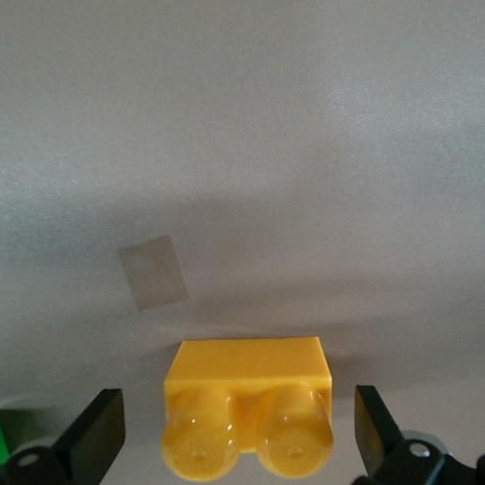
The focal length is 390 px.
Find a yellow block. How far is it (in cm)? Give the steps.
Position in the image: (255, 394)
Edges: (167, 411), (330, 406)
Span in the image = √((330 − 167)² + (411 − 406)²) = 163 px
True span ≈ 6.0 cm
Depth = focal length × true span / span in the image = 390 × 6.0 / 163 = 14.4 cm
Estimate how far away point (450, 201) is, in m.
0.171
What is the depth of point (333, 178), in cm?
16.8
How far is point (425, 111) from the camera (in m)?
0.164
